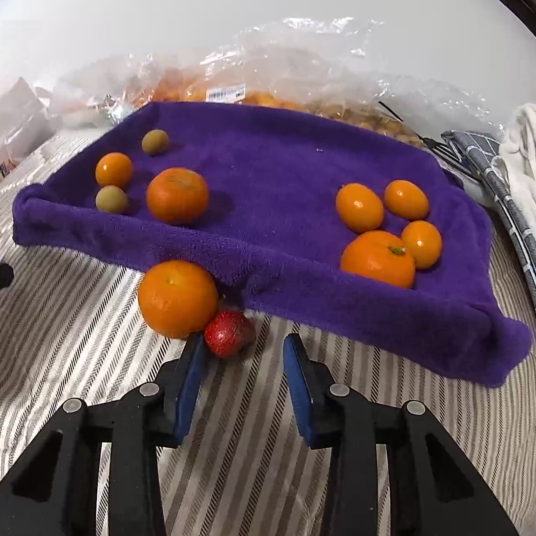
1. Is the small red fruit located at 230,330 broader than 4 centimetres?
(a) Yes (b) No
b
2. The purple towel located at 270,237 is where the striped bedcover located at 66,332 has to end up. Which way does it move, left or right?
(a) right (b) left
a
3. Is the small red fruit located at 230,330 positioned nearer to the camera than the purple towel located at 270,237, or farther away from it? Pick closer or farther.
(a) closer (b) farther
a
4. If the striped bedcover located at 66,332 were picked up and set down at the small red fruit located at 230,330, which way would it have moved across the image: left or right?
(a) left (b) right
b
5. From the small red fruit located at 230,330, is the purple towel located at 270,237 down or up in the frame?
(a) up (b) down
a
6. For the purple towel located at 270,237 to reach the striped bedcover located at 66,332, which vertical direction in the image does it need to move?
(a) up (b) down
b
